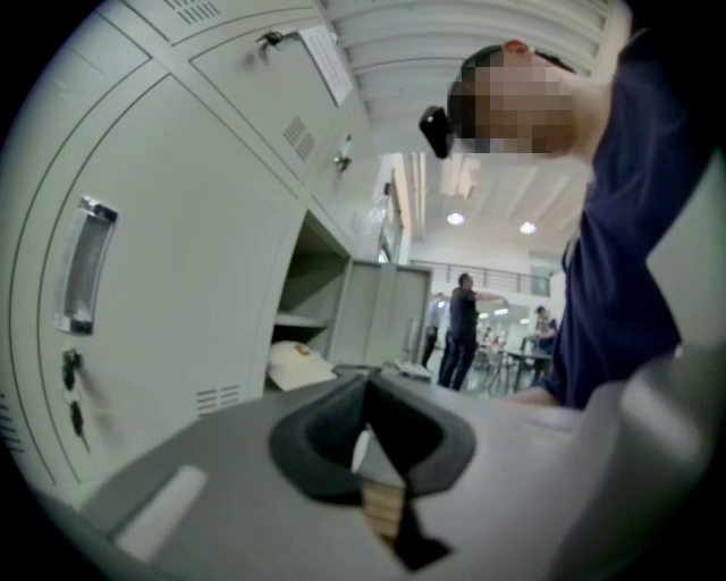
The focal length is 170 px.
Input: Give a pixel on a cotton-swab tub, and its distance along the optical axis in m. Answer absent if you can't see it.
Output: absent
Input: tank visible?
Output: No.
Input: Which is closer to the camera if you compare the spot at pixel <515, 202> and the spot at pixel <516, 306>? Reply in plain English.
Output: From the camera's viewpoint, the closer of the spot at pixel <515, 202> and the spot at pixel <516, 306> is the spot at pixel <515, 202>.
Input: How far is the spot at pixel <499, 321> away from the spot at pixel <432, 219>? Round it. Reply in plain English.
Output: In the real scene, the spot at pixel <499, 321> and the spot at pixel <432, 219> are separated by 4.1 m, point to point.
